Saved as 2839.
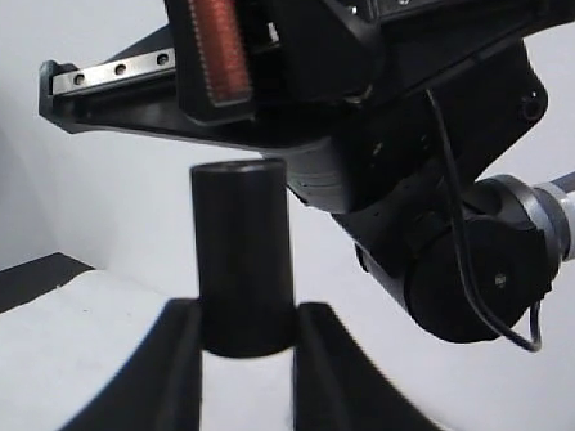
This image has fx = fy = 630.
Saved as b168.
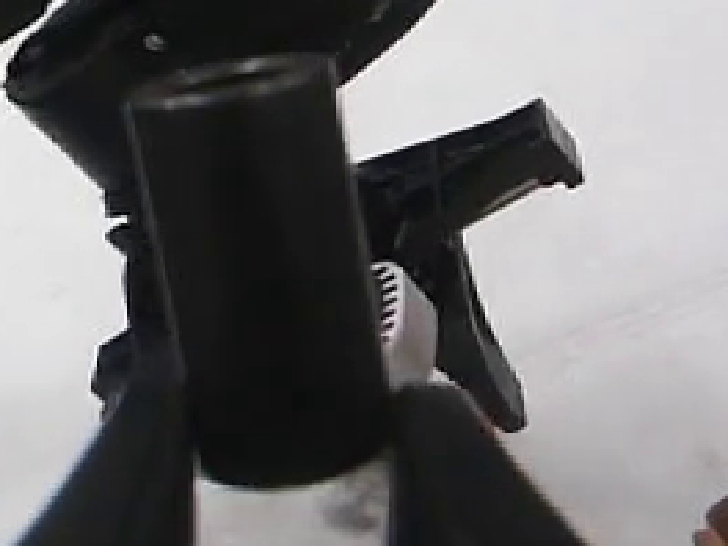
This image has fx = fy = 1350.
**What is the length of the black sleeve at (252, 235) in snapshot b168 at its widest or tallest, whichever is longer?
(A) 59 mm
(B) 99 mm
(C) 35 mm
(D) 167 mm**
(C) 35 mm

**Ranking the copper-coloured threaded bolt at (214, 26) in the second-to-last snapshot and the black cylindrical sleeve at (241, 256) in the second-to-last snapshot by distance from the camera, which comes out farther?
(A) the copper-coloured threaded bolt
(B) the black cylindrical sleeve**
(A) the copper-coloured threaded bolt

